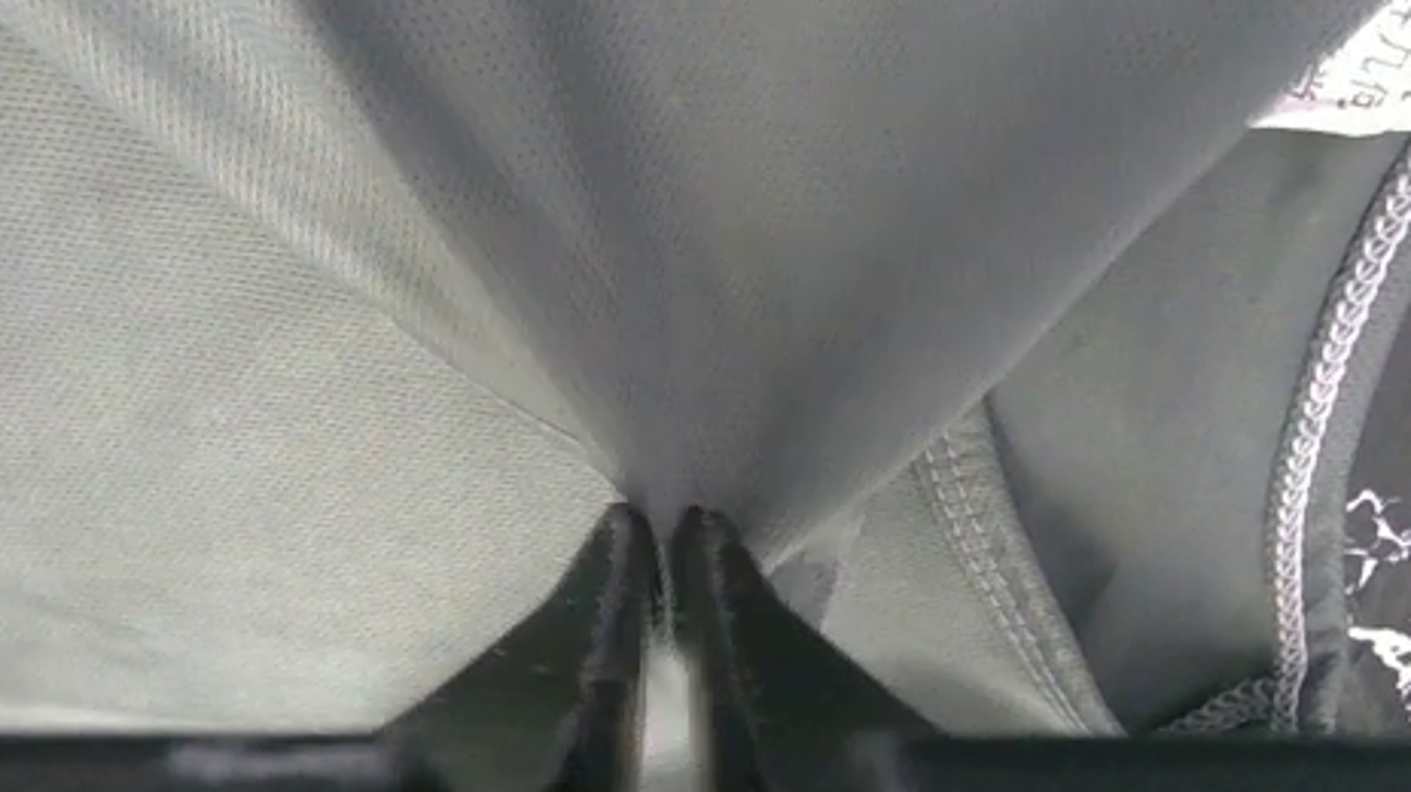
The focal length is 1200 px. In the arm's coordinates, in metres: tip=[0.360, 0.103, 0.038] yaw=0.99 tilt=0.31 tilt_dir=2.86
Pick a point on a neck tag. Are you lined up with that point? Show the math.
Neck tag: at (1397, 50)
Spot straight below the gripper: (680, 421)
Gap right in the image ~ 0.083 m
Gap up in the image ~ 0.054 m
Image right, in the arm's axes = (cos(yaw), sin(yaw)) = (cos(0.99), sin(0.99)) = (0.549, 0.836)
Image up, in the arm's axes = (-sin(yaw), cos(yaw)) = (-0.836, 0.549)
Move = gap right * image right + gap up * image up = 0.083 * (0.549, 0.836) + 0.054 * (-0.836, 0.549) = (0.000, 0.099) m
Goal = tip + move = (0.360, 0.103) + (0.000, 0.099) = (0.360, 0.202) m
Distance to move = sqrt(0.000**2 + 0.099**2) = 0.099 m
Lined up (within 0.02 m)? 0.099 >= 0.02, so no
